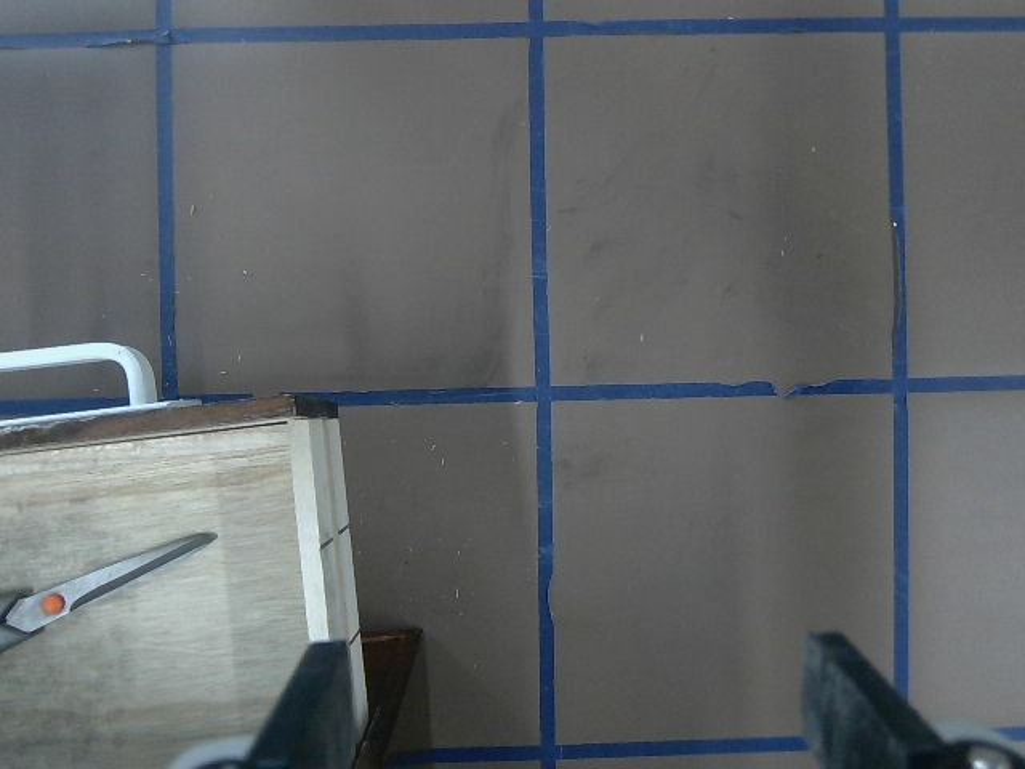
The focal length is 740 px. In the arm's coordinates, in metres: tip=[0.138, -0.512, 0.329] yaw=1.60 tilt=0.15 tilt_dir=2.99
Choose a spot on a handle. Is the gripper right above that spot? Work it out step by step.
Handle: at (136, 369)
Spot straight below the gripper: (526, 498)
Error right in the image ~ -0.233 m
Error up in the image ~ 0.088 m
Image right, in the arm's axes = (cos(yaw), sin(yaw)) = (cos(1.60), sin(1.60)) = (-0.029, 1.000)
Image up, in the arm's axes = (-sin(yaw), cos(yaw)) = (-1.000, -0.029)
Move = error right * image right + error up * image up = -0.233 * (-0.029, 1.000) + 0.088 * (-1.000, -0.029) = (-0.081, -0.236) m
Goal = tip + move = (0.138, -0.512) + (-0.081, -0.236) = (0.057, -0.748) m
Distance to move = sqrt((-0.081)**2 + (-0.236)**2) = 0.250 m
Lined up (within 0.02 m)? 0.250 >= 0.02, so no
